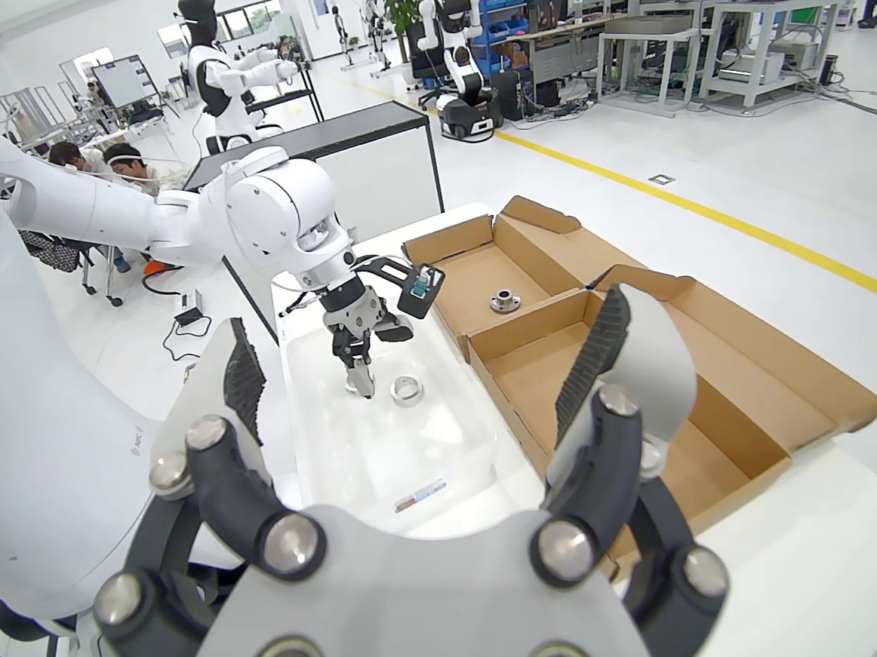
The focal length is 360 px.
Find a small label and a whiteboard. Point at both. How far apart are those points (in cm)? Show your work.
Small label: pixel (438, 486), depth ≈ 44.0 cm
Whiteboard: pixel (127, 81), depth ≈ 405.9 cm
Offset across the image ≈ 454.1 cm
Depth offset = 405.9 - 44.0 = 361.9 cm
Total distance = sqrt(offset across the image^2 + depth offset^2) = sqrt(454.1^2 + 361.9^2) = 580.7 cm
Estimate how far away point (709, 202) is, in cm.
210.9
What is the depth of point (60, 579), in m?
0.30
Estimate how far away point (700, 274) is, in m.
1.70
